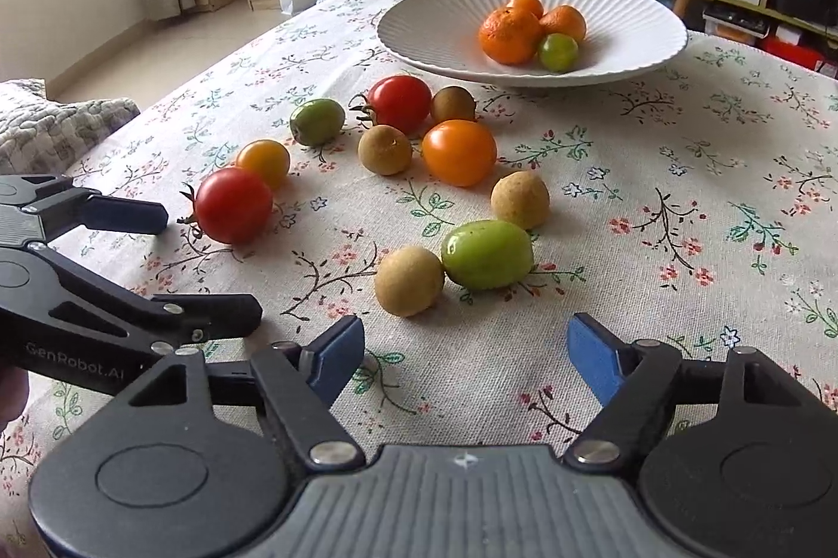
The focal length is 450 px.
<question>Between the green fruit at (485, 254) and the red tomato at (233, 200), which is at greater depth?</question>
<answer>red tomato</answer>
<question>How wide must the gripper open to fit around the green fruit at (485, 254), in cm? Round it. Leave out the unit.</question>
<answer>3</answer>
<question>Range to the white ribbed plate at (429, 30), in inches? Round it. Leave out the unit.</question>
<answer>12</answer>
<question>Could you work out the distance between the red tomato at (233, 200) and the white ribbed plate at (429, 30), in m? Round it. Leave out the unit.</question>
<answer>0.19</answer>
